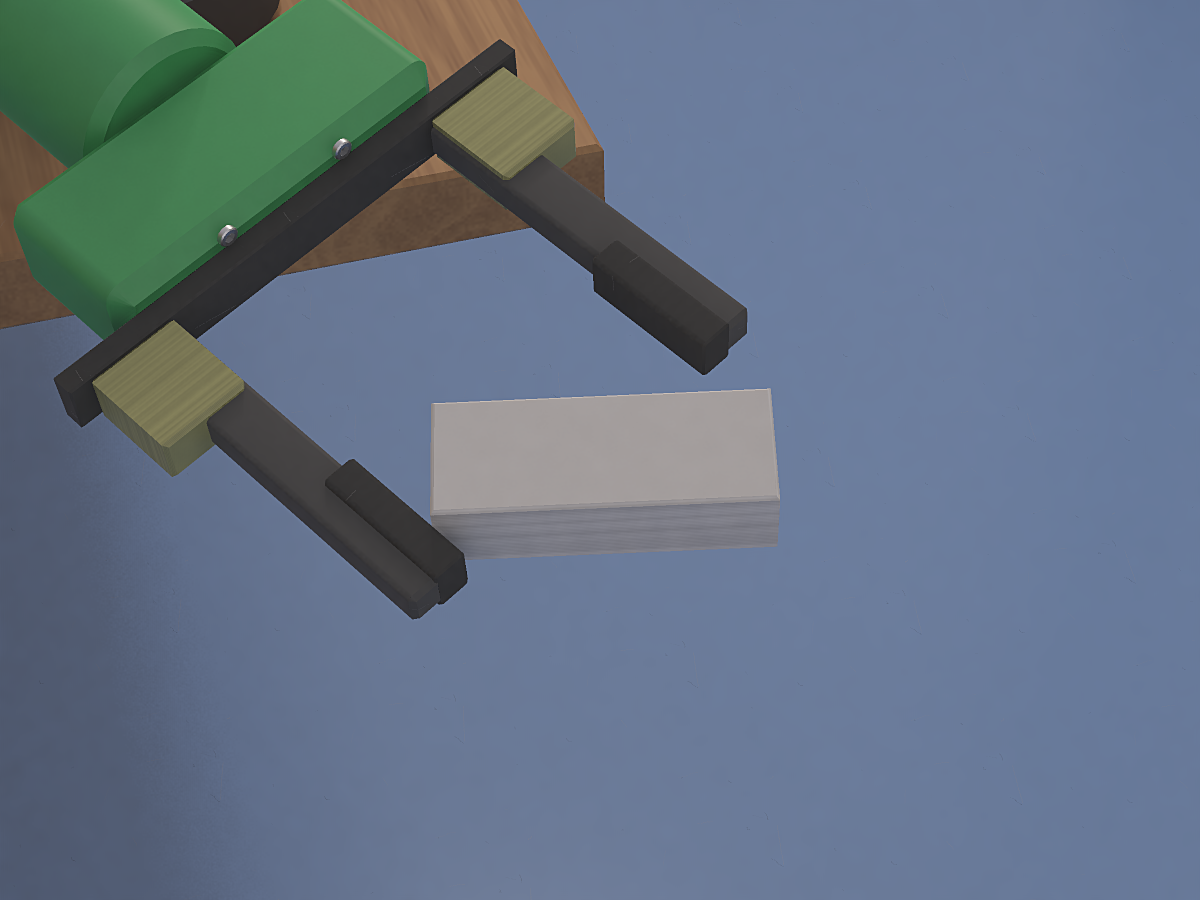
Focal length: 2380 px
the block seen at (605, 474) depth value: 48.9 centimeters
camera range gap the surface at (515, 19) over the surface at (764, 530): 40.2 centimeters
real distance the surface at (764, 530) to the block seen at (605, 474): 3.6 centimeters
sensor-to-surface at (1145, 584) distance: 172.4 centimeters
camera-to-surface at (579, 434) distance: 49.4 centimeters
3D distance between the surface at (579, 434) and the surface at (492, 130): 8.9 centimeters
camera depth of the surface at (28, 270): 79.1 centimeters
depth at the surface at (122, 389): 50.9 centimeters
